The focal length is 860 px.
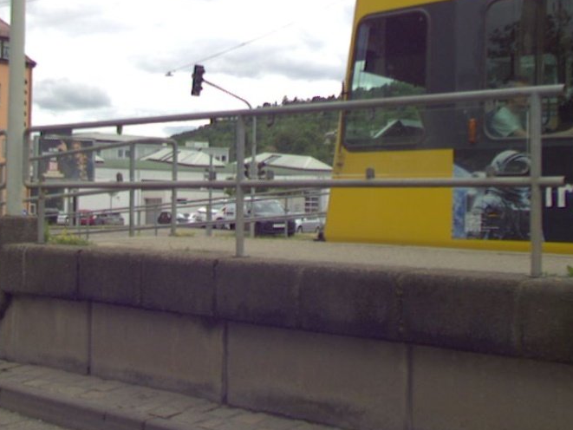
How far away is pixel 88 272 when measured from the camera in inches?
225

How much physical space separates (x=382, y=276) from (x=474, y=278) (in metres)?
0.45

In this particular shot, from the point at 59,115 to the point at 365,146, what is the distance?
2726mm

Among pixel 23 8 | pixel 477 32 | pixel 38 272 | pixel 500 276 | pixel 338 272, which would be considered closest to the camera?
pixel 500 276

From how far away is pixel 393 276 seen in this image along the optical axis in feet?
14.3

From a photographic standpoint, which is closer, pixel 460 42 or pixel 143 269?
pixel 143 269

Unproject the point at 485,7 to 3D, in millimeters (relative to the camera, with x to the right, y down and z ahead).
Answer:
(1549, -1605, 7025)

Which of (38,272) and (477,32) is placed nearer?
(38,272)

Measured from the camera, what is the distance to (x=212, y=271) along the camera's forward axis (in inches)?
201

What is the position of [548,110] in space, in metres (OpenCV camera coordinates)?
(1.22, -0.49, 4.26)

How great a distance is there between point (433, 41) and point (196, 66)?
2234cm

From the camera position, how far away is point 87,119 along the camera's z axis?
19.9 feet

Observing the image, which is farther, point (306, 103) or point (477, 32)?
point (477, 32)

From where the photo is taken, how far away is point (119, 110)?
19.3ft

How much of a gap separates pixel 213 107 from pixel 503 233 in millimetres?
2623

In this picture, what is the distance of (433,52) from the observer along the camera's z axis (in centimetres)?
720

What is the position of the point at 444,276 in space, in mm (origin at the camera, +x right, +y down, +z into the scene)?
(743, 279, 4303)

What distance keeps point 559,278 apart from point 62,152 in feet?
164

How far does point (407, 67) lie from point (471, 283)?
4.58m

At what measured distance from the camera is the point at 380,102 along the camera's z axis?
4.72 m

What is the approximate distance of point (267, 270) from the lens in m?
4.90

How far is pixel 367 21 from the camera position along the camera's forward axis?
7657 millimetres

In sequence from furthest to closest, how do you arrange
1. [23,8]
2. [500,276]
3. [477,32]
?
[477,32] > [23,8] > [500,276]
